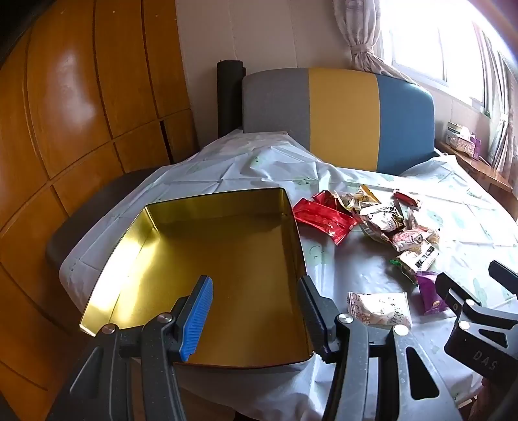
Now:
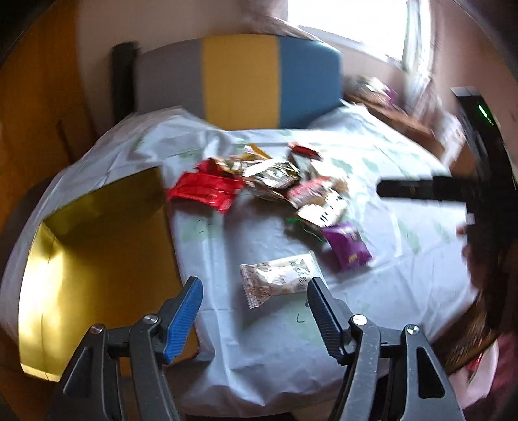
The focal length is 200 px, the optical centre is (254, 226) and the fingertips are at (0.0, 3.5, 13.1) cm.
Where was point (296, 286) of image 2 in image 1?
[389, 319]
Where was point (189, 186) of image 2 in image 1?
[308, 213]
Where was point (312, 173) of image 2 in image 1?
[412, 222]
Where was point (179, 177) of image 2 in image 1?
[296, 203]
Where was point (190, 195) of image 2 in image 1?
[309, 221]
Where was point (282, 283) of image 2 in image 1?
[381, 314]
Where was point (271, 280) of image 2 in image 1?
[372, 309]
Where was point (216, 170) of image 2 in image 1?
[334, 204]
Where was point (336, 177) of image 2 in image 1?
[431, 229]
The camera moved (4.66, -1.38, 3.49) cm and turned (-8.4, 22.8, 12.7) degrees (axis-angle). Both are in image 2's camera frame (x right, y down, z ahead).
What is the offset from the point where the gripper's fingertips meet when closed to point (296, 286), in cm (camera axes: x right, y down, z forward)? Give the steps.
Match in image 1: (389, 319)
Lens distortion: too large to triangulate
Estimated depth ≈ 19.1 cm
Right of the camera ≈ 4.2 cm
Down from the camera ≈ 6.0 cm
From the fingertips = (right, down, depth) - fingertips = (4.2, 6.0, 19.1) - (0.0, 3.5, 13.1) = (4.2, 2.5, 6.0) cm
Between the fingers? no
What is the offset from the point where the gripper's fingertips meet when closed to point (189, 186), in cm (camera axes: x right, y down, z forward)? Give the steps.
Match in image 1: (308, 213)
Lens distortion: too large to triangulate
Estimated depth ≈ 29.4 cm
Right of the camera ≈ -10.0 cm
Down from the camera ≈ -6.2 cm
From the fingertips = (right, down, depth) - fingertips = (-10.0, -6.2, 29.4) - (0.0, 3.5, 13.1) = (-10.0, -9.7, 16.3) cm
Between the fingers? no
